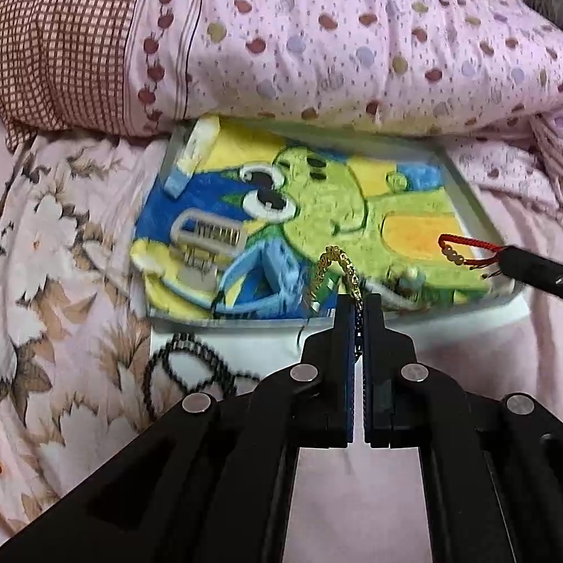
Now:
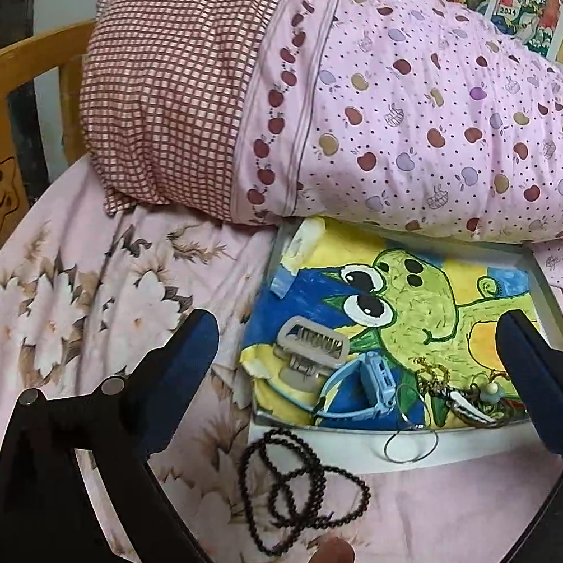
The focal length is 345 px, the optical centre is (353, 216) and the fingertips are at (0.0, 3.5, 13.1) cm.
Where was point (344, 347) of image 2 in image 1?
[241, 234]
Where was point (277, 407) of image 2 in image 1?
[172, 306]
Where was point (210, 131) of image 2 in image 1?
[102, 36]
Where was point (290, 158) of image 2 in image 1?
[178, 49]
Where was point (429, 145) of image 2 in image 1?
[321, 28]
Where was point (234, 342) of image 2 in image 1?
[128, 244]
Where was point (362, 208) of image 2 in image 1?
[254, 96]
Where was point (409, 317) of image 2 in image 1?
[314, 209]
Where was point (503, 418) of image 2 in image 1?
[427, 303]
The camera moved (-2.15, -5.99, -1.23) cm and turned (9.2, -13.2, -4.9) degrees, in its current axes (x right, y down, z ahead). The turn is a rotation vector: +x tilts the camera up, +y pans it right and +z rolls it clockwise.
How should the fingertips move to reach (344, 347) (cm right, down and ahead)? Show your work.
Same point in image 1: (241, 234)
Lens distortion: too large to triangulate
Depth ≈ 28.2 cm
Right of the camera ≈ -0.7 cm
Down from the camera ≈ 11.2 cm
From the fingertips = (right, down, depth) − fingertips = (-0.7, 11.2, 28.2) − (0.0, 3.5, 13.1) = (-0.7, 7.7, 15.1) cm
Would the fingertips close on that exact spot? no
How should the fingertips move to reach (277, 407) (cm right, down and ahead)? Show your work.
Same point in image 1: (172, 306)
Lens distortion: too large to triangulate
Depth ≈ 23.1 cm
Right of the camera ≈ -5.9 cm
Down from the camera ≈ 14.7 cm
From the fingertips = (right, down, depth) − fingertips = (-5.9, 14.7, 23.1) − (0.0, 3.5, 13.1) = (-5.9, 11.2, 10.0) cm
Would the fingertips close on that exact spot? no
